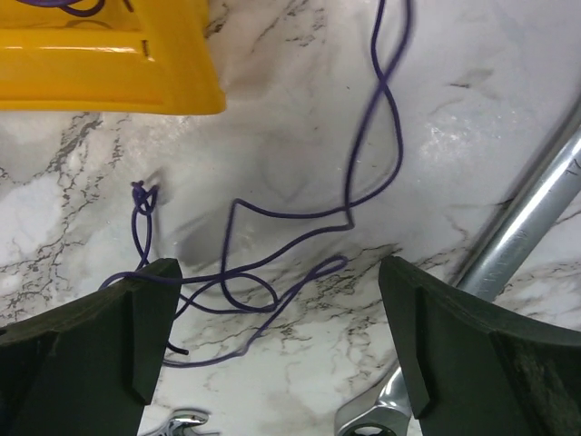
If the small knot seen at (143, 204) is pushed straight away from the wrench seen at (551, 185), which way does the small knot seen at (143, 204) slide in the image, left or right?
Answer: left
Which way should the wrench seen at (551, 185) slide to get farther from the centre of the photo, right or left?
Answer: right
